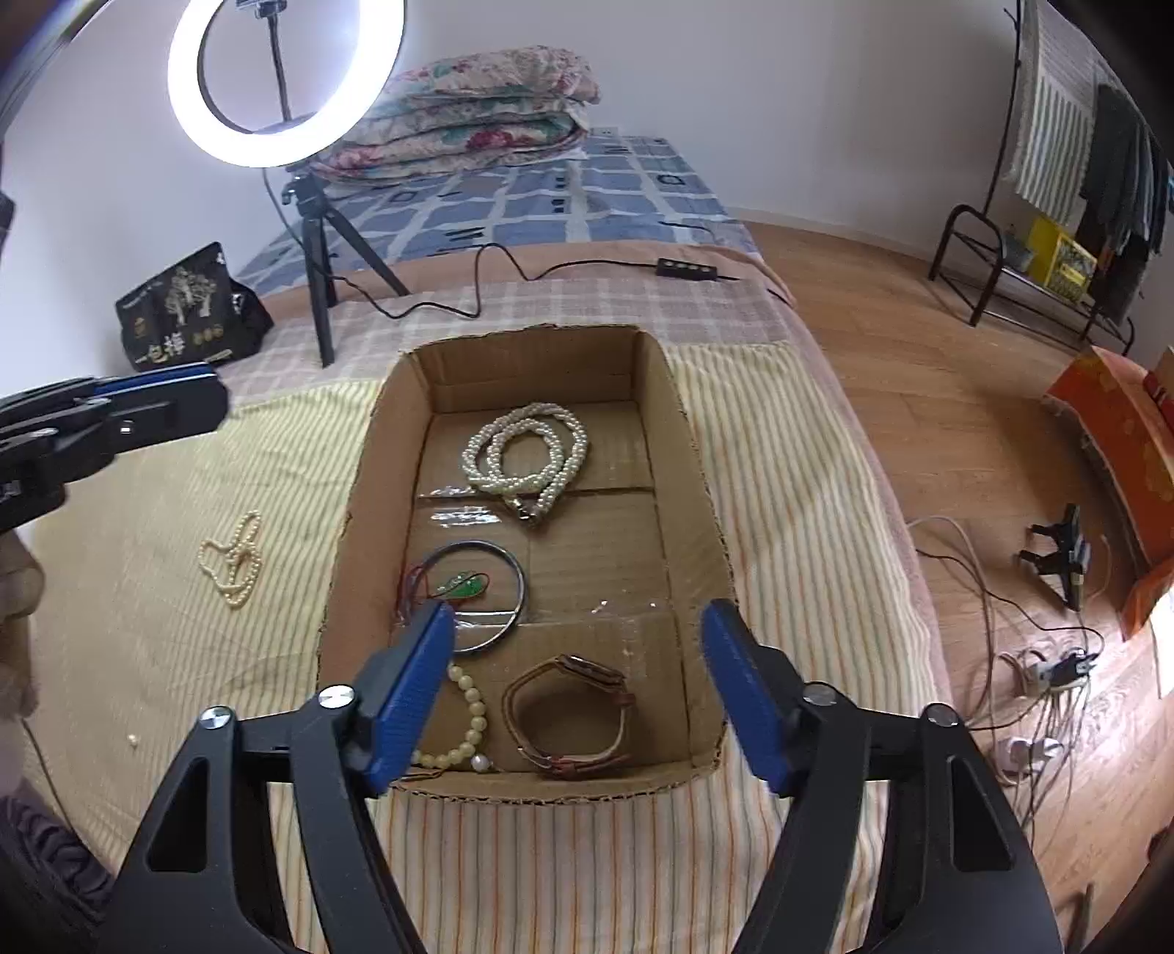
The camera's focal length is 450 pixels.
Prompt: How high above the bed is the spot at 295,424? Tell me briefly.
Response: The spot at 295,424 is 0.0 inches above the bed.

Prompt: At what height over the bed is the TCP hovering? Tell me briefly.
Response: The fingertips are 4.0 inches off the bed.

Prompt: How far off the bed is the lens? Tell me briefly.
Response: The lens's height over the bed is 9.0 inches.

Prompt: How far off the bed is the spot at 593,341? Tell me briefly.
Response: Measured up from the bed, the spot at 593,341 is at 2.1 inches.

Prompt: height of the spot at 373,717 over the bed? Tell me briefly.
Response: Measured up from the bed, the spot at 373,717 is at 5.9 inches.

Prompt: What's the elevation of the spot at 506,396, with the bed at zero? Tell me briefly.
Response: Relative to the bed, the height of the spot at 506,396 is 0.6 inches.

